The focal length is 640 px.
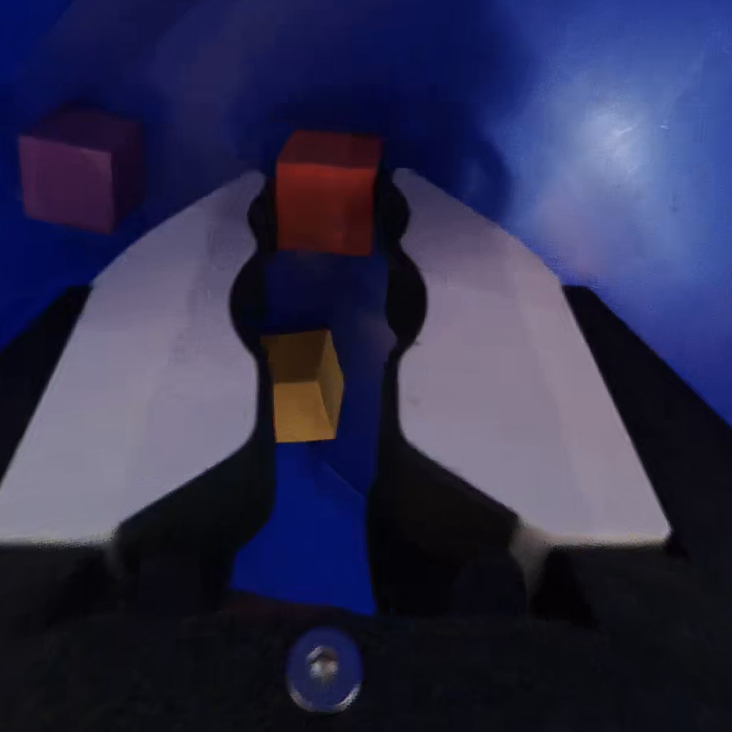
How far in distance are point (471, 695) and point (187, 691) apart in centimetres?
2.1

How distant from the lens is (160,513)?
0.068 meters

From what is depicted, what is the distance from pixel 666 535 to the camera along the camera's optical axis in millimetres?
69

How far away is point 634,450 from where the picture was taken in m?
0.076

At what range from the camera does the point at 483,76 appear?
0.403ft

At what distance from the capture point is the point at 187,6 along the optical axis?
0.383 feet

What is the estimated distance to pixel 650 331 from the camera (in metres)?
0.163

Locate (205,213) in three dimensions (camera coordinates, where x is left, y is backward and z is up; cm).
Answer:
(2.8, -10.5, 2.8)

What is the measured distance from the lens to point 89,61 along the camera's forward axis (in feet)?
0.413

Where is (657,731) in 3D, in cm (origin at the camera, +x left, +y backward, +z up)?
(-2.0, -5.4, -2.4)

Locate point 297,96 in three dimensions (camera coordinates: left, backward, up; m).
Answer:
(0.015, -0.128, 0.060)

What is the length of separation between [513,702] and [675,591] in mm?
21

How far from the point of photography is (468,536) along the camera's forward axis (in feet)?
0.242

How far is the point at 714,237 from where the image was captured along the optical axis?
0.144m
